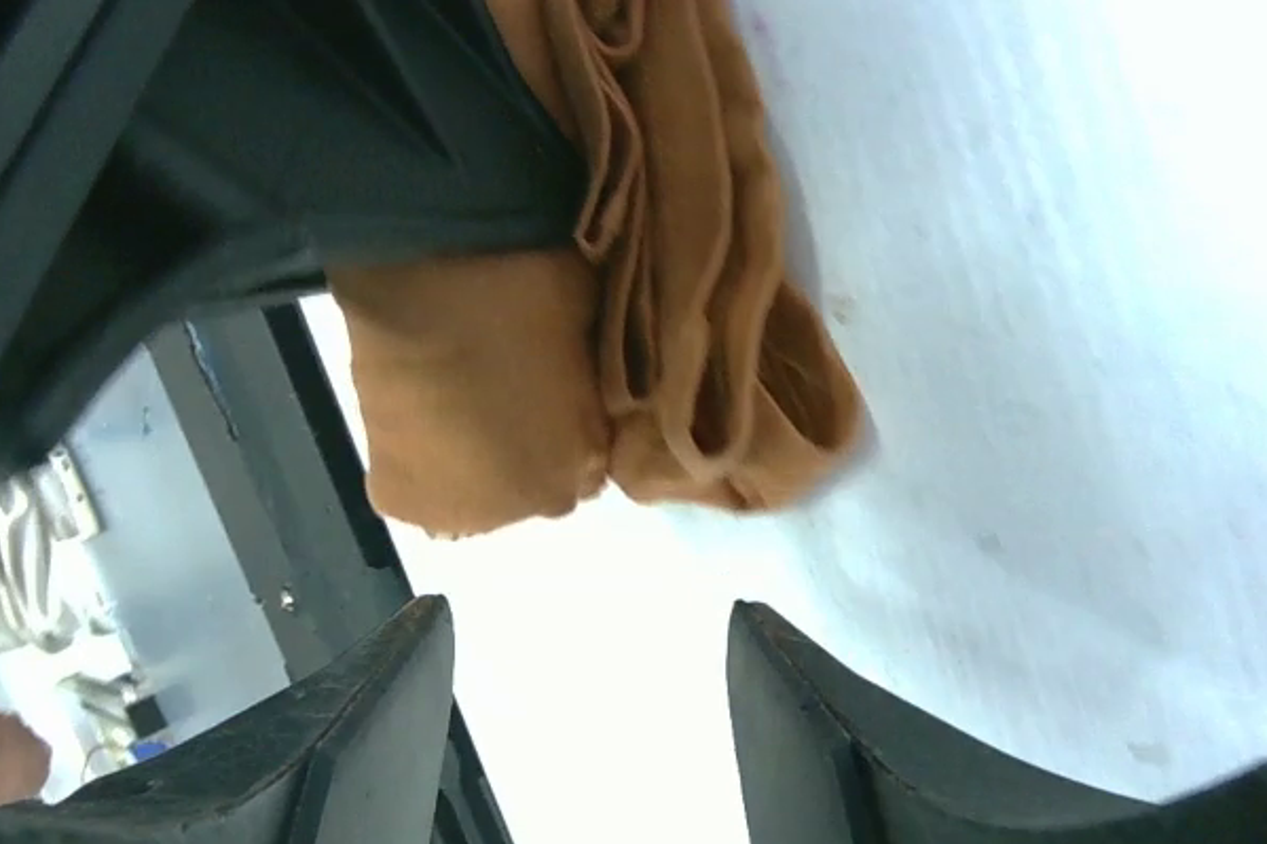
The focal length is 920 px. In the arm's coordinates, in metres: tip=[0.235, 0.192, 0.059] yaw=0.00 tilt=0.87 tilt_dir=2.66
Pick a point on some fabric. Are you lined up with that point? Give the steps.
Fabric: pixel (620, 358)
Spot straight below the gripper: (762, 520)
Error right in the picture ≈ -0.017 m
Error up in the picture ≈ 0.033 m
Picture right, in the arm's axes = (cos(yaw), sin(yaw)) = (cos(0.00), sin(0.00)) = (1.000, 0.000)
Picture up, in the arm's axes = (-sin(yaw), cos(yaw)) = (0.000, 1.000)
Move = error right × picture right + error up × picture up = -0.017 × (1.000, 0.000) + 0.033 × (0.000, 1.000) = (-0.017, 0.033) m
New position = tip + move = (0.235, 0.192) + (-0.017, 0.033) = (0.218, 0.225) m
Distance to move = √((-0.017)² + 0.033²) = 0.037 m
Lined up (within 0.02 m)? 0.037 ≥ 0.02, so no
